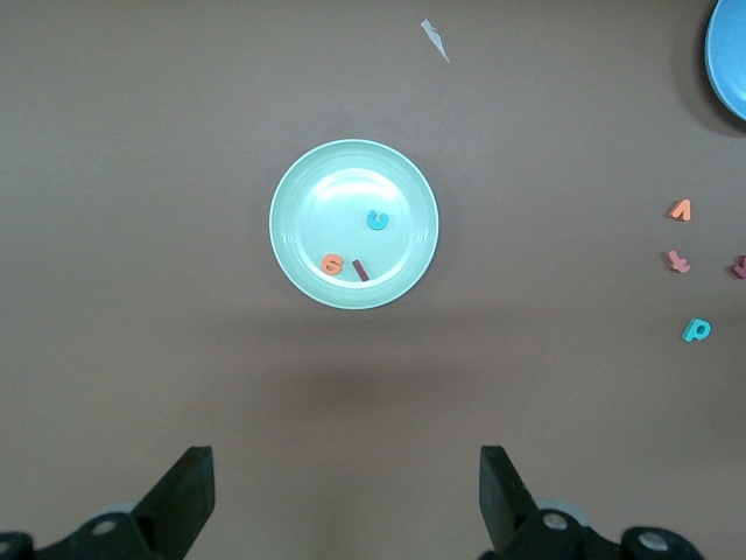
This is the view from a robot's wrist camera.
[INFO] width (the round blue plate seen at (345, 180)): 19.6cm.
